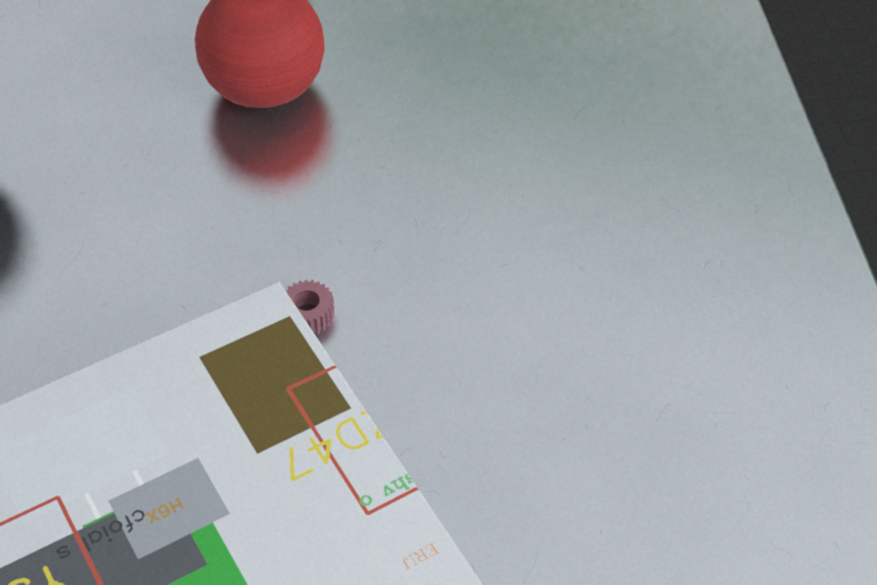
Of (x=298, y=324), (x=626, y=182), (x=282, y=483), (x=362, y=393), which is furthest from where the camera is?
(x=626, y=182)

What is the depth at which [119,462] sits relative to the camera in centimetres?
52.4

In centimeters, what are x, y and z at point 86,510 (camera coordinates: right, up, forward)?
(-12.9, -8.0, 51.1)

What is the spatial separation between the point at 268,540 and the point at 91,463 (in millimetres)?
75

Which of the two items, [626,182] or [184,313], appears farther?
[626,182]

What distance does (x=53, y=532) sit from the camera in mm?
506

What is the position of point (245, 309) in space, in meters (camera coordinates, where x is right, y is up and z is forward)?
(-0.078, -0.007, 0.569)

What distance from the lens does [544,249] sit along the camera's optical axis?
0.665 m

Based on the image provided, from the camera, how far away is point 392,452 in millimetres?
528

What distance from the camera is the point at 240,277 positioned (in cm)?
65.3

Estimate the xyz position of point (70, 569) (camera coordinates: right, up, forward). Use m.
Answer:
(-0.130, -0.098, 0.496)

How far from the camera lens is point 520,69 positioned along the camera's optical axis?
0.741 metres

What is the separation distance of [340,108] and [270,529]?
28.1 centimetres

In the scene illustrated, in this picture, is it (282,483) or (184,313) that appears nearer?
(282,483)

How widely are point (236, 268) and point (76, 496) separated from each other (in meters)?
0.170

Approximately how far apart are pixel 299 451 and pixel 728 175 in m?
0.284

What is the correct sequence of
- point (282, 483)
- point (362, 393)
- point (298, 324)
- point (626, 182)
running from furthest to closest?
1. point (626, 182)
2. point (362, 393)
3. point (298, 324)
4. point (282, 483)

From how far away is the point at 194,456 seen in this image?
0.526m

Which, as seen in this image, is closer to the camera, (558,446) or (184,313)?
(558,446)

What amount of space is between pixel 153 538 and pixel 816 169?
0.381 metres

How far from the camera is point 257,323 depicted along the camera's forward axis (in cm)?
56.5

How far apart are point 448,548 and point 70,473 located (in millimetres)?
143

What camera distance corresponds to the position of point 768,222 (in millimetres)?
677
